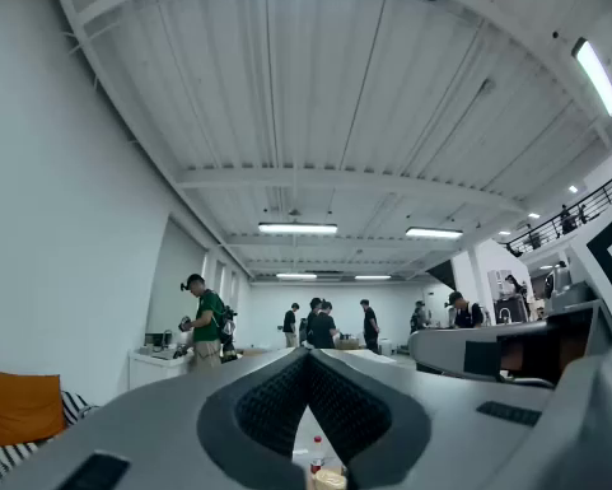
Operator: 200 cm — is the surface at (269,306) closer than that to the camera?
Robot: No.
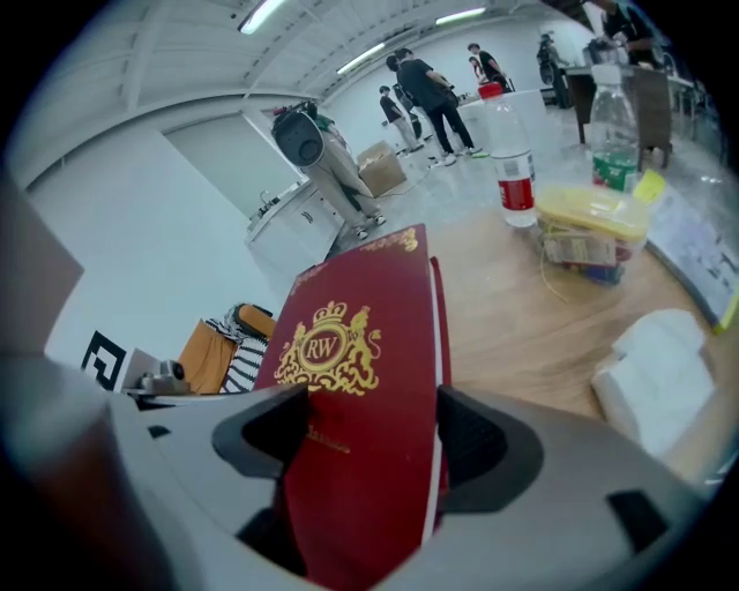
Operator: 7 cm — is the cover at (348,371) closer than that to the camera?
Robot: No.
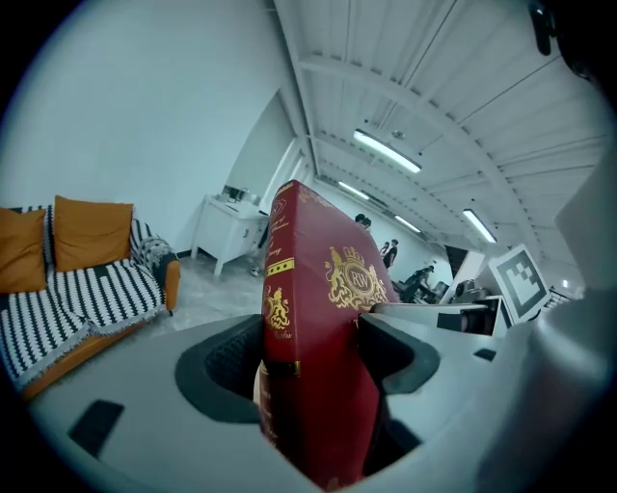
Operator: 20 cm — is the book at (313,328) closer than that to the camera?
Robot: Yes.
